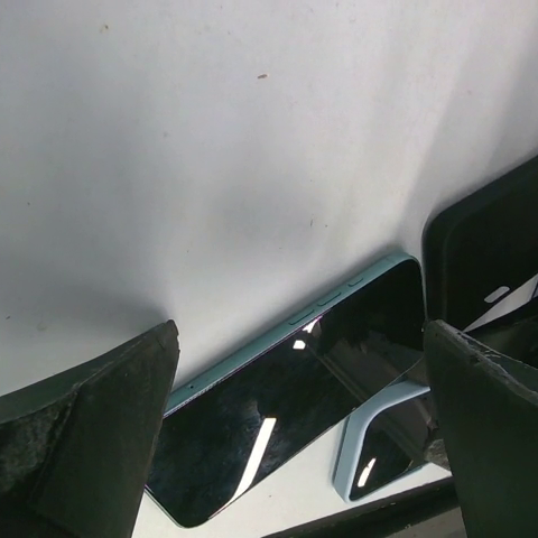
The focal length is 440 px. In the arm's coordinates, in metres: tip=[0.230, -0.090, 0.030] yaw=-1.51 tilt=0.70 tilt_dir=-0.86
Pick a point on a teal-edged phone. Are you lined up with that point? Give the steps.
Teal-edged phone: at (297, 393)
Going straight down, the gripper lands at: (261, 295)
Gap right in the picture ≈ 0.012 m
Gap up in the picture ≈ -0.051 m
Picture right, in the arm's axes = (cos(yaw), sin(yaw)) = (cos(-1.51), sin(-1.51)) = (0.061, -0.998)
Picture up, in the arm's axes = (-sin(yaw), cos(yaw)) = (0.998, 0.061)
Move = gap right × picture right + gap up × picture up = 0.012 × (0.061, -0.998) + (-0.051) × (0.998, 0.061) = (-0.050, -0.015) m
Goal = tip + move = (0.230, -0.090) + (-0.050, -0.015) = (0.180, -0.105) m
Distance to move = √((-0.050)² + (-0.015)²) = 0.052 m
Lined up (within 0.02 m)? 0.052 ≥ 0.02, so no
